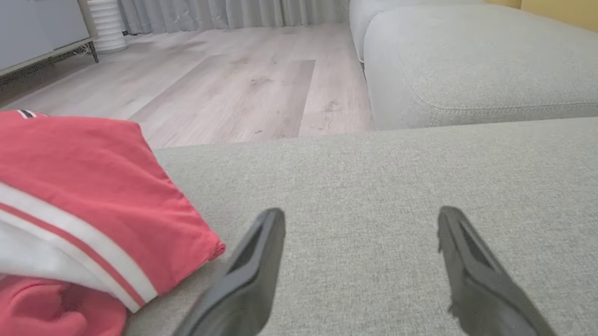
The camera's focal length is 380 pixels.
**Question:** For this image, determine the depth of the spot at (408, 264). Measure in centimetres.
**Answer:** approximately 21.4 centimetres

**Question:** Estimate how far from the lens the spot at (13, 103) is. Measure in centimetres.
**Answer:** approximately 206.3 centimetres

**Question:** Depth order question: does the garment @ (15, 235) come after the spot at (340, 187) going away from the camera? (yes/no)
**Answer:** no

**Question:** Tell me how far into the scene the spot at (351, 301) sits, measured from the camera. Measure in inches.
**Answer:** approximately 7.8 inches

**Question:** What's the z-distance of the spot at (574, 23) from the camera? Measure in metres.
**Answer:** approximately 1.042 metres

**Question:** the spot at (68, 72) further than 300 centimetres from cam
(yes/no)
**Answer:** no

